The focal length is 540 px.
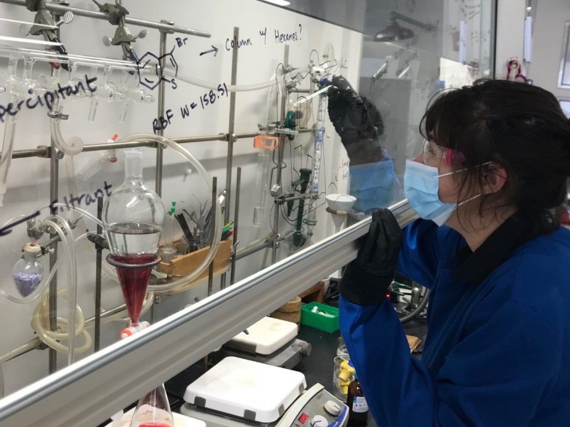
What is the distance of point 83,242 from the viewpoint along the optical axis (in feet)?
2.79

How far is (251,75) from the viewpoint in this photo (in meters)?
1.34

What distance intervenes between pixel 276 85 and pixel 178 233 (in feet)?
1.65

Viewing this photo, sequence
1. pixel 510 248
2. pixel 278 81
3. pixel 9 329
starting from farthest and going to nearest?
pixel 278 81
pixel 510 248
pixel 9 329

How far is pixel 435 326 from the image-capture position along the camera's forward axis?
4.22 feet

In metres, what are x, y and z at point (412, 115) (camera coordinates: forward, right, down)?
(1.71, 0.40, -0.31)

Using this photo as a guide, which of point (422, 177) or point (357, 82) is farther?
point (357, 82)

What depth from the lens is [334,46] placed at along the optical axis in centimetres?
129

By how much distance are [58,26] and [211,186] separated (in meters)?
0.56

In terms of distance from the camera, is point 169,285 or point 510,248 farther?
point 510,248

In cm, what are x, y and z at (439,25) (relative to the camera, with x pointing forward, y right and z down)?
(181, 52, -63)

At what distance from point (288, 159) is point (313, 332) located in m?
0.86

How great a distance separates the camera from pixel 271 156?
147 centimetres

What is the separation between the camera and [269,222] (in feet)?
4.37

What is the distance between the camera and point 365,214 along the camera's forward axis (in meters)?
1.26

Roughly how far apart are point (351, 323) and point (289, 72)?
0.66 m

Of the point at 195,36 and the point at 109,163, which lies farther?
the point at 195,36

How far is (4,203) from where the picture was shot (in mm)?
865

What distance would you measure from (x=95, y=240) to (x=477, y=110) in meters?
0.73

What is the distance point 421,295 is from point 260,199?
49.0 inches

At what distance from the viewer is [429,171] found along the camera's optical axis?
112 cm

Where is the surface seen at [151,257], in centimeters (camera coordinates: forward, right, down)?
(82, -20, 7)

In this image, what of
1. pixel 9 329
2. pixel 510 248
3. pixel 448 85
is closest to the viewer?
pixel 9 329
